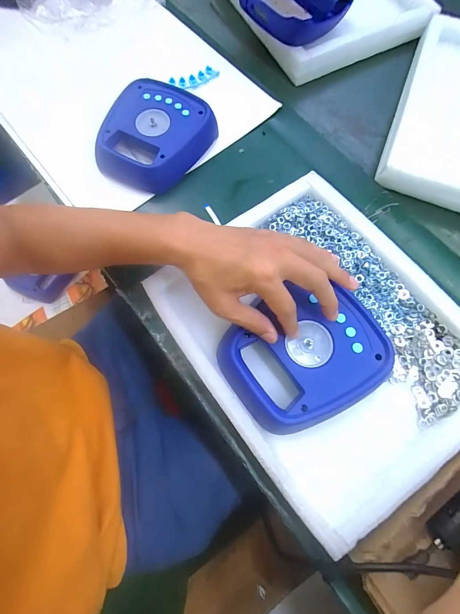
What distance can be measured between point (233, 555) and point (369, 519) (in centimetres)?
64.6

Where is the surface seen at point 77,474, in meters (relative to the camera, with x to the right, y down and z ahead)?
(-0.189, 0.206, 0.380)

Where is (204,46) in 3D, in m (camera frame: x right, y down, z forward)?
(-0.049, -0.495, 0.540)

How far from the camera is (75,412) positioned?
0.413m

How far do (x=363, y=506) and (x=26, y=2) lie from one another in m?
0.997

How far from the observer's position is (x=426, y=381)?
0.371m

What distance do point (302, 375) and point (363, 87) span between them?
553mm

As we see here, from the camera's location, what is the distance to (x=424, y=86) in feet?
1.886

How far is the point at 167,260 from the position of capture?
315 millimetres

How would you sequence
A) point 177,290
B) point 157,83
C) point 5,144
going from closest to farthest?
point 177,290 → point 157,83 → point 5,144

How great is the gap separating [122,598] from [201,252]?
1.282 meters

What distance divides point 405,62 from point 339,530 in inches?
30.31

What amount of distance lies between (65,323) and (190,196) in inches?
23.55

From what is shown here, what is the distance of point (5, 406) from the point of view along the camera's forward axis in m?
0.312

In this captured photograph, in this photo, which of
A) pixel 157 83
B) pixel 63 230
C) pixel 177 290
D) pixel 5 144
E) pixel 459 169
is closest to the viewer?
pixel 63 230

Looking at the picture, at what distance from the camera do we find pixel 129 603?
1020mm

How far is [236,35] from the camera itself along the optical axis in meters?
0.550

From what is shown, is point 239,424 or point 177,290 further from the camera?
point 177,290

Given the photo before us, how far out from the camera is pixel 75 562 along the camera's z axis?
0.322 metres

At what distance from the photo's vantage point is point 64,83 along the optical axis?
2.172ft

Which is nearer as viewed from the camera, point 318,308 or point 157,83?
point 318,308

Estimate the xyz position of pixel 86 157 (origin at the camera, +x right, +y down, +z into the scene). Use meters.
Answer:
(-0.451, -0.469, 0.900)

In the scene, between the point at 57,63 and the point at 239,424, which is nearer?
the point at 239,424
